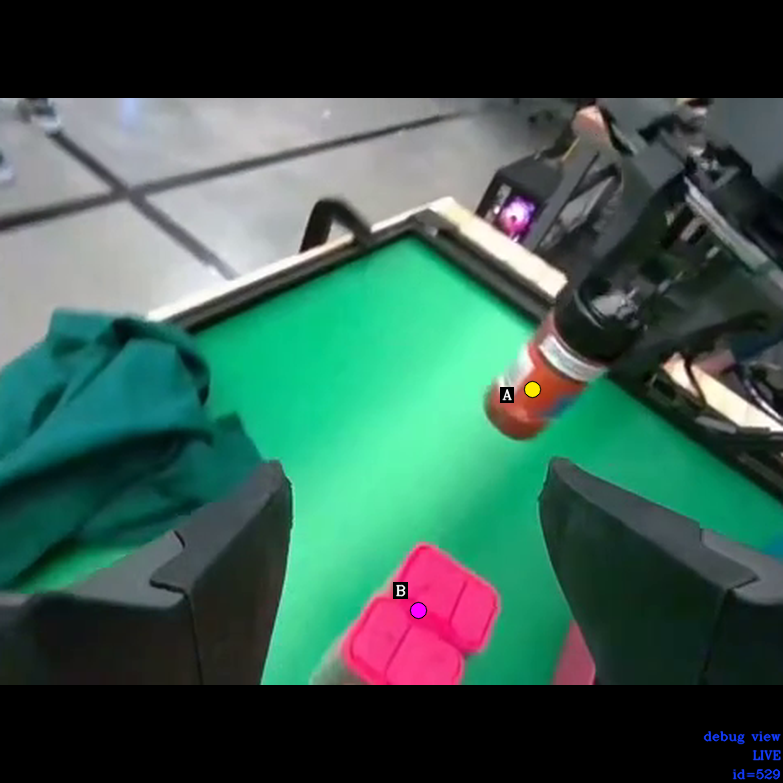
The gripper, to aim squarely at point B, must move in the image down.
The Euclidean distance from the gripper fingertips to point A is 217 millimetres.
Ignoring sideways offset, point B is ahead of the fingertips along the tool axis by 159 millimetres.
